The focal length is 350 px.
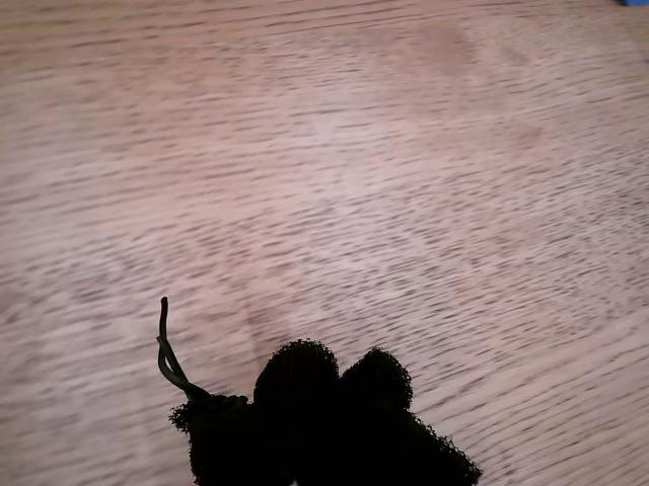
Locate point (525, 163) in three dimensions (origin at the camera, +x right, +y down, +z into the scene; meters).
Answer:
(0.093, -0.036, 0.163)

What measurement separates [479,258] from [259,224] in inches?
3.62

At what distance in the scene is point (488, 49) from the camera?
176 mm

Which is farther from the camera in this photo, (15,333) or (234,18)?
(234,18)

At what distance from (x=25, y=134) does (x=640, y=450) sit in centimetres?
26.7

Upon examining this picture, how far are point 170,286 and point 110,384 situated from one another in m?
0.04

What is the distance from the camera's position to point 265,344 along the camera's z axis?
0.407ft

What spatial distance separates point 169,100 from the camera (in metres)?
0.14

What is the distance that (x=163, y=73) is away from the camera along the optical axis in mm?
142

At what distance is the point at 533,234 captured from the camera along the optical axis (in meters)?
0.15

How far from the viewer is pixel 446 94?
16.5 centimetres

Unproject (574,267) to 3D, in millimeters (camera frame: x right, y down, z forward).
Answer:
(109, 12, 154)

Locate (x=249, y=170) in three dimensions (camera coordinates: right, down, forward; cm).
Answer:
(-3.0, -2.8, 13.9)

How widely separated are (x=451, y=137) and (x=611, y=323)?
0.11 m

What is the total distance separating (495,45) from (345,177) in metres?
0.11

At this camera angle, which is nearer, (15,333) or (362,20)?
(15,333)

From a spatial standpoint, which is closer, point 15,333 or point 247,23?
point 15,333

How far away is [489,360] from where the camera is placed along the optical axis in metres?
0.14

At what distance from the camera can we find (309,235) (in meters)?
0.14

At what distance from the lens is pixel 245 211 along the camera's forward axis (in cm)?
13.4

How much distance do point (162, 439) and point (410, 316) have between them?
3.71 inches
